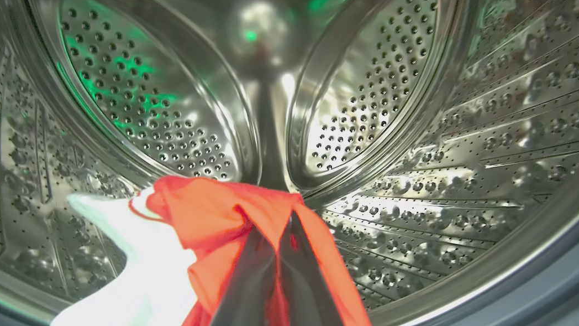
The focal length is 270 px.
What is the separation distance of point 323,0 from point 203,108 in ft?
0.651

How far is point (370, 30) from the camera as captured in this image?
0.332 meters

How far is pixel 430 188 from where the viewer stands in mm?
342

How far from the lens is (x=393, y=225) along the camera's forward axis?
34.9 centimetres

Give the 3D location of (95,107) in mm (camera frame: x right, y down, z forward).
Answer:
(-248, -71, 338)

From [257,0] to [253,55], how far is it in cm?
5.6

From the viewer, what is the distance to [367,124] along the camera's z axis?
41.2cm

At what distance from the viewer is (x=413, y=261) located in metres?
0.302

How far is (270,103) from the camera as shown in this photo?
347 millimetres

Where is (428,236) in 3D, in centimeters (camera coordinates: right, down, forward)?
(15.7, 8.3, 31.0)

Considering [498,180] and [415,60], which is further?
[415,60]

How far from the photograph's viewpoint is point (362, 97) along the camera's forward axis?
0.388 m

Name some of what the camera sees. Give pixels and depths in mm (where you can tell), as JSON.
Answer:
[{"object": "gasket", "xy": [539, 314], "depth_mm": 132}, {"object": "red garment", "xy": [219, 220]}, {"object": "drum", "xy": [456, 142], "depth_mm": 335}]

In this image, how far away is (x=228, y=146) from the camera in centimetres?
39.8

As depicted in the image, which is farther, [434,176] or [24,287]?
[434,176]

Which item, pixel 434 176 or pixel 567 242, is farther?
pixel 434 176

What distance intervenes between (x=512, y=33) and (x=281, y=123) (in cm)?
27.2

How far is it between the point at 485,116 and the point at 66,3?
47.4cm
